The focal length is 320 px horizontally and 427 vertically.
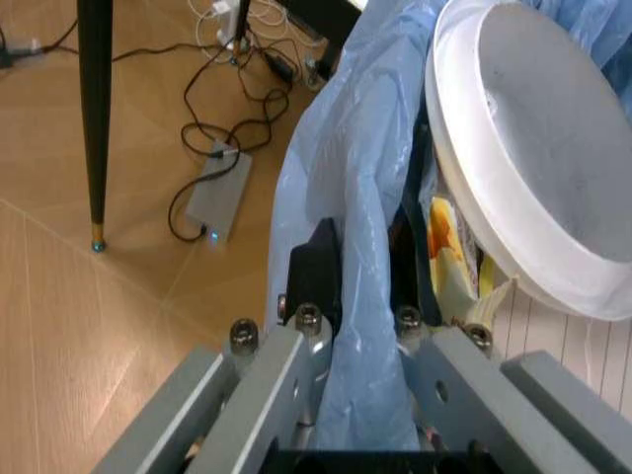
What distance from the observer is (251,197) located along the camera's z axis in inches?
43.21

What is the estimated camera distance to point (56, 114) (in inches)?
37.92

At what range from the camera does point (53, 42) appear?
1050 mm

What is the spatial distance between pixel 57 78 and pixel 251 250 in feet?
2.408

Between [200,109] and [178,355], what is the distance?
0.666 meters

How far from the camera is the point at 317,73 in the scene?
4.437 ft

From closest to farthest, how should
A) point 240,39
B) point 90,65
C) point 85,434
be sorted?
point 90,65
point 85,434
point 240,39

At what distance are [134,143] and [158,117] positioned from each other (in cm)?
11.6

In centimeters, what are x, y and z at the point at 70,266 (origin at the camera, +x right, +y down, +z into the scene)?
(-62.9, 5.6, 82.5)

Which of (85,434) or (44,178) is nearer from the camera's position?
(85,434)

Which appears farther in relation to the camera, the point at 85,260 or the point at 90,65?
the point at 85,260

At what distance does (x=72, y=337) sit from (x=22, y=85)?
2.062 feet

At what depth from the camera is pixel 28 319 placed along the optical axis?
74.9cm

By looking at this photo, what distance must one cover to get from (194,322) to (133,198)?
33.8 centimetres

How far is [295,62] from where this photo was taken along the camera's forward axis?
1416 millimetres

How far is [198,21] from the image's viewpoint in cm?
131.5

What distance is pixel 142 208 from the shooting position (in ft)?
3.107

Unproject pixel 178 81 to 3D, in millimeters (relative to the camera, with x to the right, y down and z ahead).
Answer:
(-493, -428, 1168)

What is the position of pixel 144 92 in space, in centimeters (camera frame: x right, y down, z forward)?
(-58.2, -37.6, 110.2)

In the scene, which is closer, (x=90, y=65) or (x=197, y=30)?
(x=90, y=65)

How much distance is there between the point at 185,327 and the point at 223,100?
66.4 cm

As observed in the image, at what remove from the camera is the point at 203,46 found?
4.166 ft

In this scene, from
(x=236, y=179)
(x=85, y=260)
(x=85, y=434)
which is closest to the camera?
(x=85, y=434)
